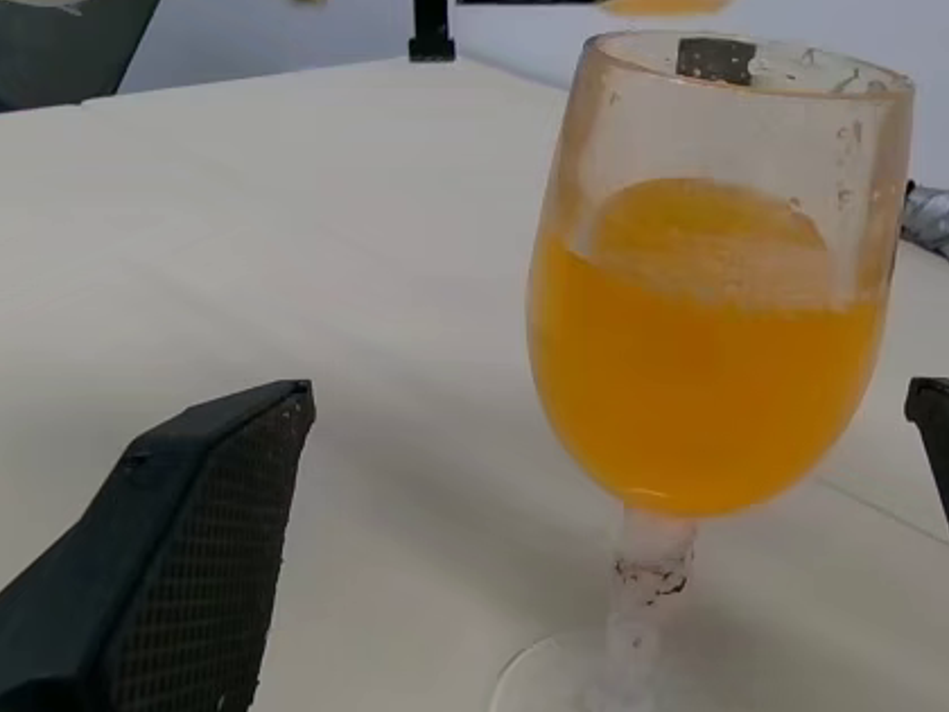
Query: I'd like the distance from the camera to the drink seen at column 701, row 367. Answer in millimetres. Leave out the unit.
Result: 154
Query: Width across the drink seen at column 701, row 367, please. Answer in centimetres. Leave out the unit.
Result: 7
